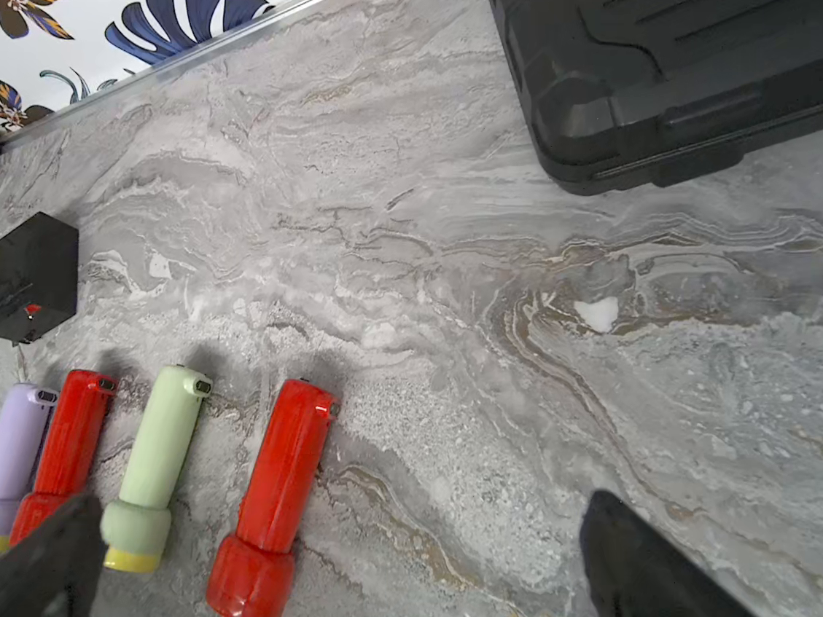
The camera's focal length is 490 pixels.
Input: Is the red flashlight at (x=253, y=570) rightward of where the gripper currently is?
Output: Nope
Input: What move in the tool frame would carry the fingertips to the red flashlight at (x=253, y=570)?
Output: Left by 5.2 centimeters, down by 18.1 centimeters, forward by 10.3 centimeters
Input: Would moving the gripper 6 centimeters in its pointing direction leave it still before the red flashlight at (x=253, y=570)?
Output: Yep
